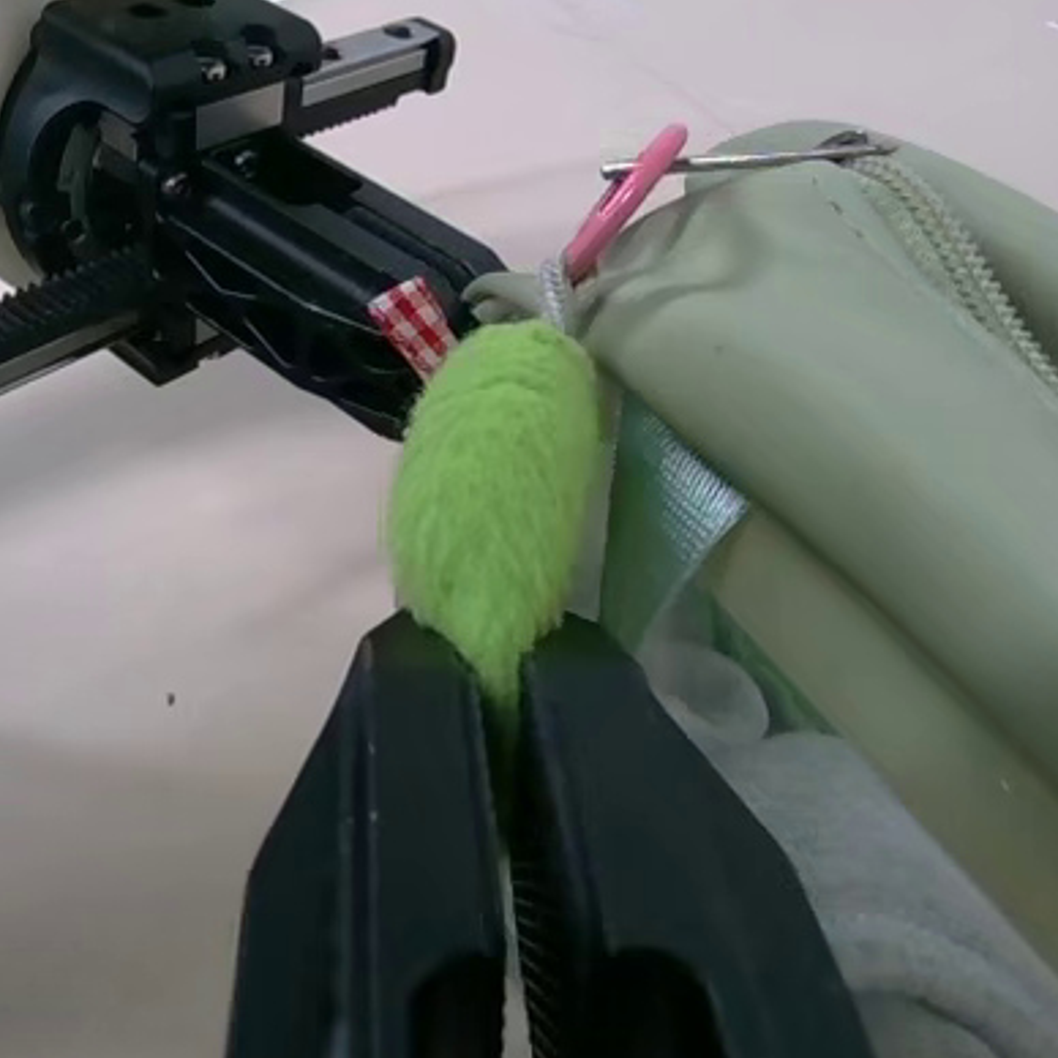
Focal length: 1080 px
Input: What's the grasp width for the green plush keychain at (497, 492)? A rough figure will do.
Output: 2 centimetres.
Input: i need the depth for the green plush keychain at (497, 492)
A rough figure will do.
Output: 9 centimetres.
